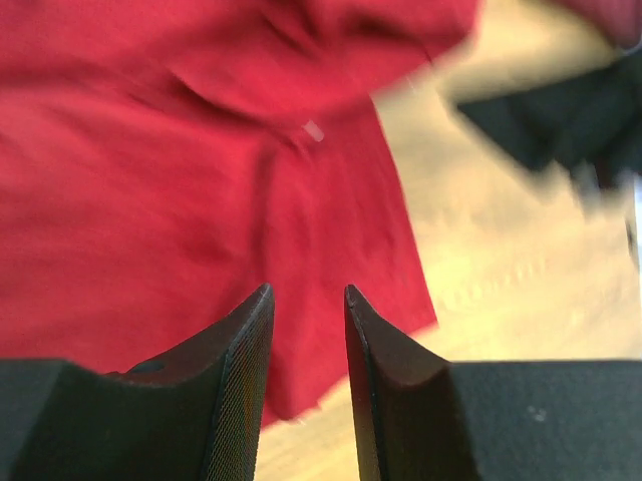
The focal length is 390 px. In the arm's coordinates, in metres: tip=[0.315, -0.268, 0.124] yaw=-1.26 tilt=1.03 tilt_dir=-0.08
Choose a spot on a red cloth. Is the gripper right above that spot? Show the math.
Red cloth: pixel (195, 155)
Spot straight below the gripper: (219, 282)
Offset right in the picture: about -0.016 m
Offset up in the picture: about 0.075 m
Picture right, in the arm's axes = (cos(yaw), sin(yaw)) = (cos(-1.26), sin(-1.26)) = (0.306, -0.952)
Picture up, in the arm's axes = (-sin(yaw), cos(yaw)) = (0.952, 0.306)
Move = offset right * picture right + offset up * picture up = -0.016 * (0.306, -0.952) + 0.075 * (0.952, 0.306) = (0.067, 0.038) m
Goal = tip + move = (0.315, -0.268) + (0.067, 0.038) = (0.382, -0.230) m
Length of the move = sqrt(0.067^2 + 0.038^2) = 0.077 m
Lined up (within 0.02 m)? 0.077 >= 0.02, so no
